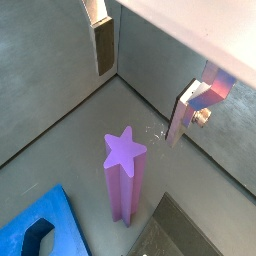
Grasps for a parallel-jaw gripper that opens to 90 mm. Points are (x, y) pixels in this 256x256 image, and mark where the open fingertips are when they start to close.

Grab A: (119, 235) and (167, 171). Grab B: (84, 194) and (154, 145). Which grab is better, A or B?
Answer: B

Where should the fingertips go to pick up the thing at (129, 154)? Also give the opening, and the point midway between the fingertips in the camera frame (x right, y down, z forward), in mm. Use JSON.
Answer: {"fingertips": [[96, 170], [153, 169]], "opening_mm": 64, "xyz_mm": [0, 34, 174]}

